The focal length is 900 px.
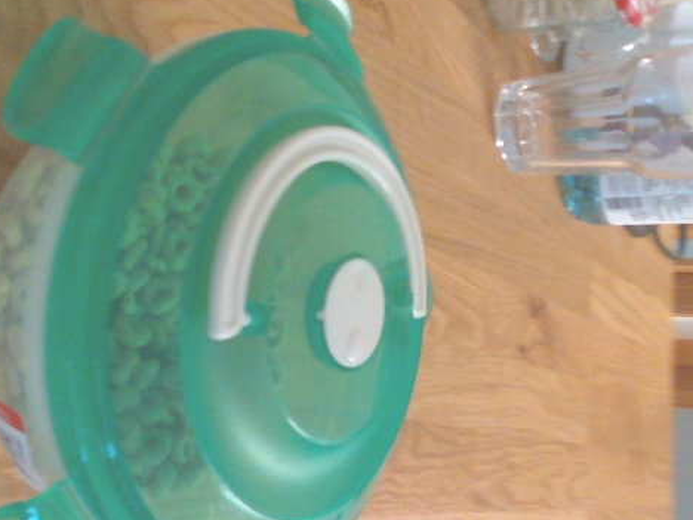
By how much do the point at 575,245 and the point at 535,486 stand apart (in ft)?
0.64

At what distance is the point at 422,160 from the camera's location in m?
0.53

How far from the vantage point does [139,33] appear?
343 millimetres

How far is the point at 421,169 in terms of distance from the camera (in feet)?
1.73

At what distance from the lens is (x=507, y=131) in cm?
60.4

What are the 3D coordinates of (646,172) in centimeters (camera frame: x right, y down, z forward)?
(18.8, -5.5, 57.3)

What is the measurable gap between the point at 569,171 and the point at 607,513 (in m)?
0.35

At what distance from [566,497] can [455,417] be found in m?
0.21

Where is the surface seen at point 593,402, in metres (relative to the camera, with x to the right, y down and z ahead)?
(0.207, 0.119, 0.768)

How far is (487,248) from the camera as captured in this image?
1.967ft

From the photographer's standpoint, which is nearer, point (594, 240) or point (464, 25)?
point (464, 25)

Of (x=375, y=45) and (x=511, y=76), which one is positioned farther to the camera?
(x=511, y=76)

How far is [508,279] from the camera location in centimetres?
62.6

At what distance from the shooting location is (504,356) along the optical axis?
618 millimetres

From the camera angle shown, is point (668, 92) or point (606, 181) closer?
point (668, 92)

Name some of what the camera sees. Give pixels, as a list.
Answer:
- lid [271, 341]

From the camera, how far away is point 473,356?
0.58 metres

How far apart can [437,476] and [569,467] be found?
22.4 centimetres
